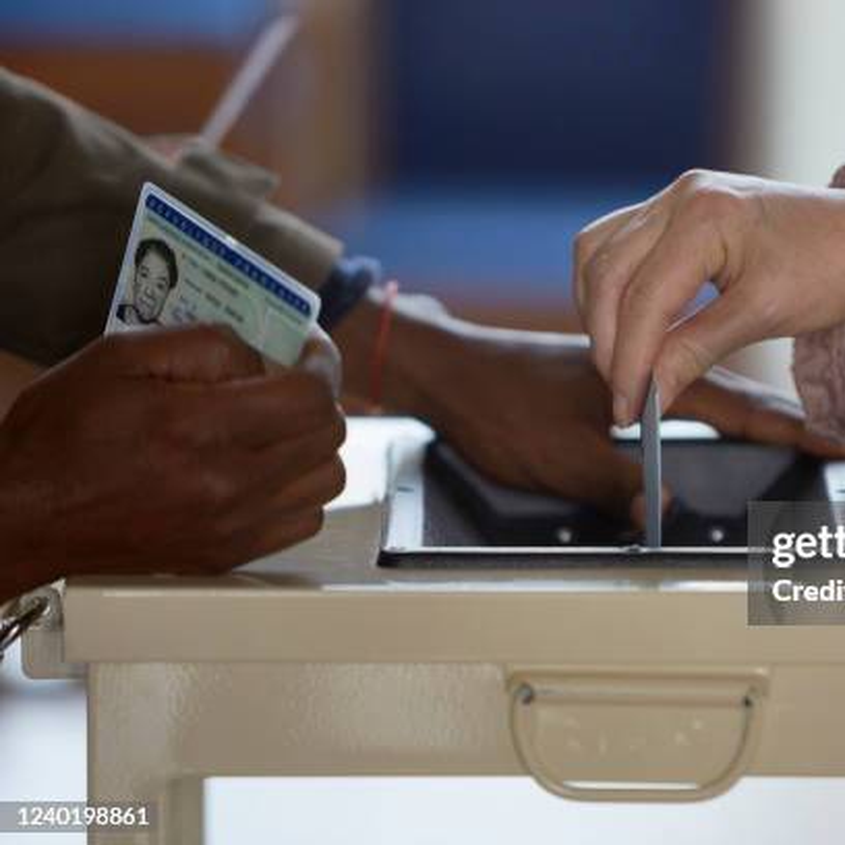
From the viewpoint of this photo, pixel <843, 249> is 1.24 m away.
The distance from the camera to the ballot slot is 1.45 m.
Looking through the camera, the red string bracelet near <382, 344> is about 1.49 m away.
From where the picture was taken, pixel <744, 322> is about 1.23 m away.
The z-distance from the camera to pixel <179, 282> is 1.25 m.
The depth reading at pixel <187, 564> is 1.20 m.
